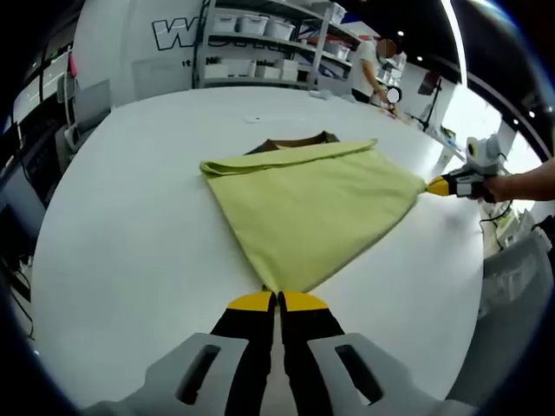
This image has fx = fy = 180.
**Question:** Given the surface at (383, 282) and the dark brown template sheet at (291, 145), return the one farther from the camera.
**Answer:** the dark brown template sheet at (291, 145)

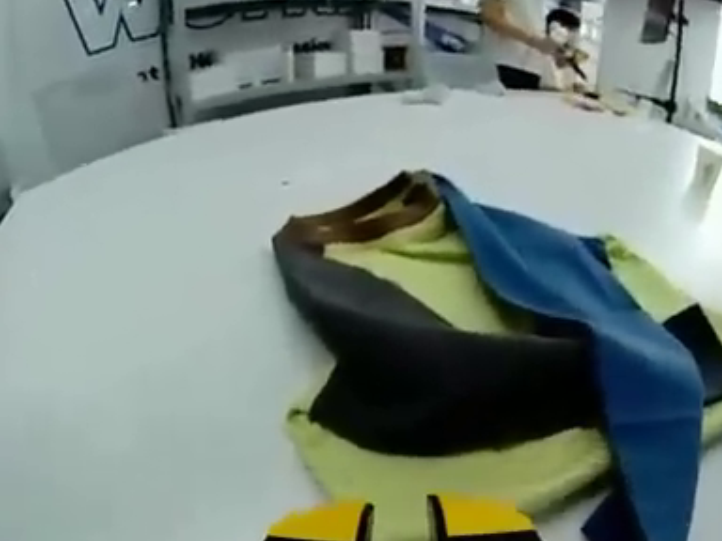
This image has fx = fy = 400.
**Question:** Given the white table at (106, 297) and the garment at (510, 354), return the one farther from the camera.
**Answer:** the white table

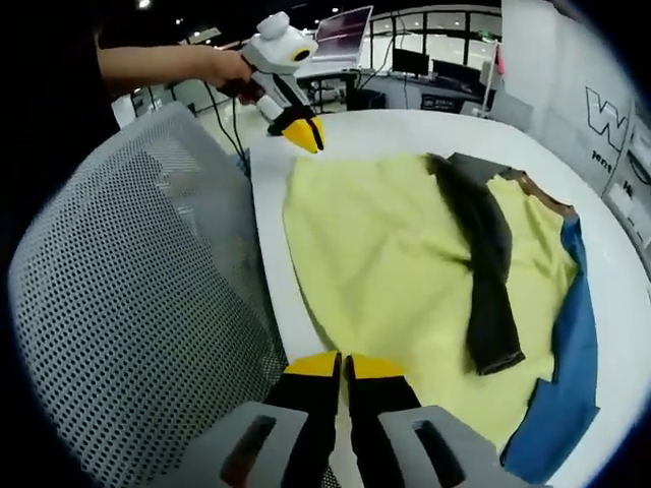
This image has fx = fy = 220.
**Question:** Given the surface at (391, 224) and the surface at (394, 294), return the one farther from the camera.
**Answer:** the surface at (391, 224)

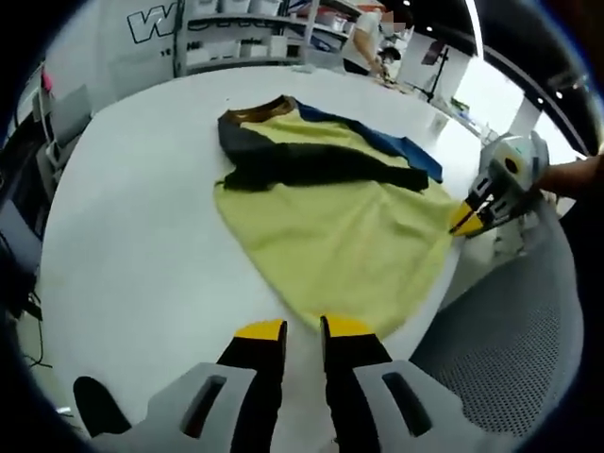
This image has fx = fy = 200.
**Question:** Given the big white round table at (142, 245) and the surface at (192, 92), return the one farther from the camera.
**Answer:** the surface at (192, 92)

